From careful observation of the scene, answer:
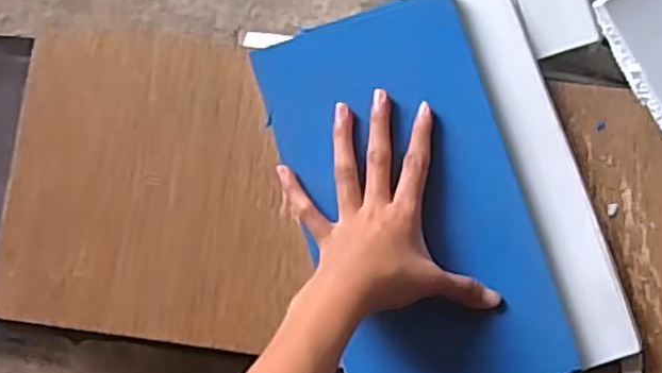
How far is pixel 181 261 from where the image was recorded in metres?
0.567

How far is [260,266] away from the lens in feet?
1.824

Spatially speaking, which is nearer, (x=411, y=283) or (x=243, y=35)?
(x=411, y=283)

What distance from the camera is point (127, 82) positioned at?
0.592m

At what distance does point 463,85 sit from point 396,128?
55 millimetres

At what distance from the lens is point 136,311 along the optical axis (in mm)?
566

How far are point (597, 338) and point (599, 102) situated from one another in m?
0.169

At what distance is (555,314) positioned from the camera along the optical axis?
1.607 ft

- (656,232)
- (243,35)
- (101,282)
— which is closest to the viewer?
(656,232)

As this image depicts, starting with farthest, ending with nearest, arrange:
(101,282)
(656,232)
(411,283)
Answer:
1. (101,282)
2. (656,232)
3. (411,283)

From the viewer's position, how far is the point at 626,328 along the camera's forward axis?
489 mm

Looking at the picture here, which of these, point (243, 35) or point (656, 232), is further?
point (243, 35)

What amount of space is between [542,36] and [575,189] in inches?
4.69

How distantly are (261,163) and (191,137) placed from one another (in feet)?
0.189

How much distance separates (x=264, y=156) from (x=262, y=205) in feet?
0.120

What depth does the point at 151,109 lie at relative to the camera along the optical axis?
0.588m

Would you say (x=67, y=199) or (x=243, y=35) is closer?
(x=67, y=199)

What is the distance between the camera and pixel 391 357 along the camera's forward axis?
0.499 m

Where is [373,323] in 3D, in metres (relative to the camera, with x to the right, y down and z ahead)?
(0.028, 0.091, 0.501)

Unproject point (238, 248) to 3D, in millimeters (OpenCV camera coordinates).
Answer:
(-66, 45, 561)

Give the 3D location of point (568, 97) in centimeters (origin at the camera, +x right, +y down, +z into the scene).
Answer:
(17.2, -6.5, 53.6)

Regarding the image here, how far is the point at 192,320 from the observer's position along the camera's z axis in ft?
1.835

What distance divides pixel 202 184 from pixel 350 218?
128 millimetres
